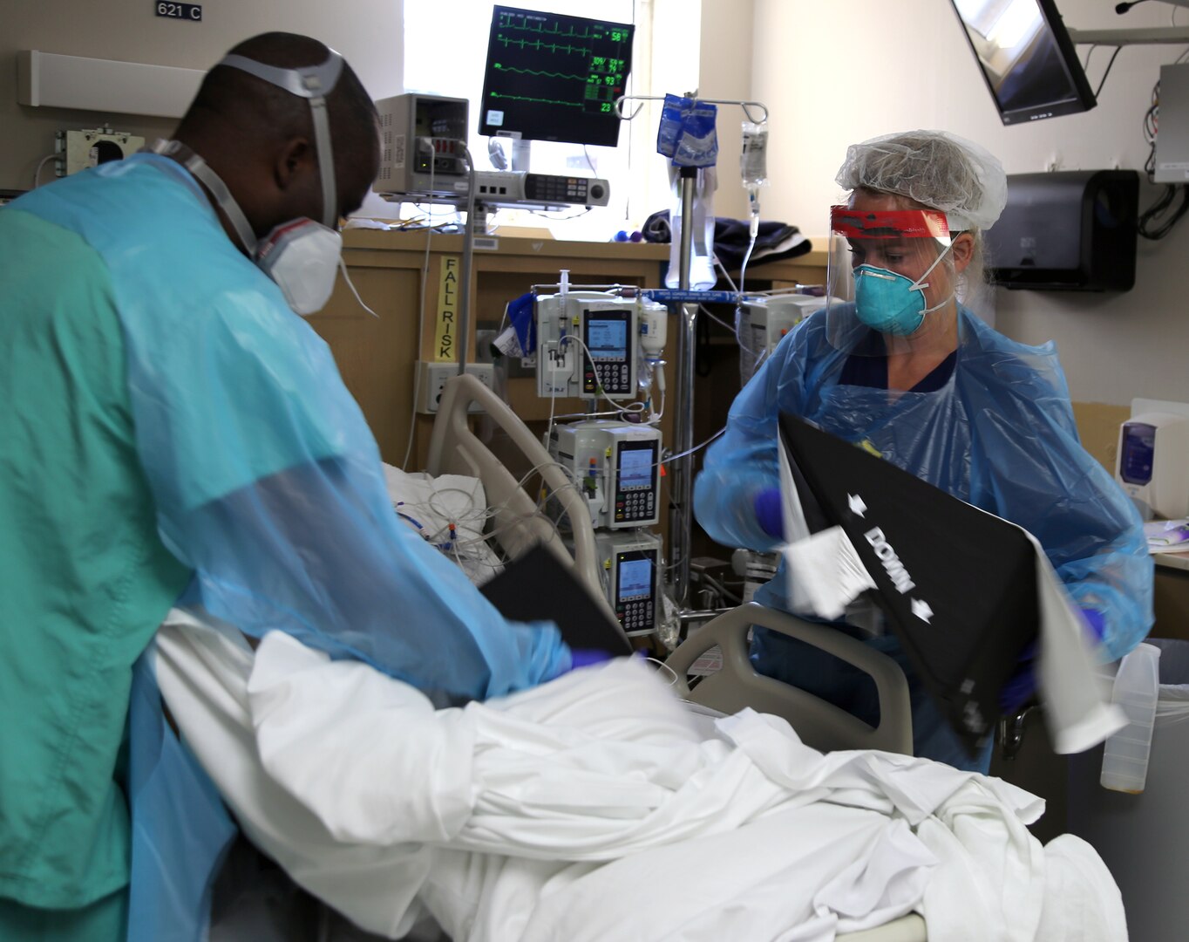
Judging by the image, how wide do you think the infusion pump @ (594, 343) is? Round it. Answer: 0.2 m
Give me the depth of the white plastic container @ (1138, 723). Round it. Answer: 2.5 m
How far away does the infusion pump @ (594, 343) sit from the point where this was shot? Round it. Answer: 3.5 m
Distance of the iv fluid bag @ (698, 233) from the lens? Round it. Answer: 3.8 m
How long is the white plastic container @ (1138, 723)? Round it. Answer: 0.2 m
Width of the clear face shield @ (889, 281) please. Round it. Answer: 0.2 m
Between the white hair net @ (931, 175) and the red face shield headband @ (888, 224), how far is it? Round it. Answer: 0.1 m
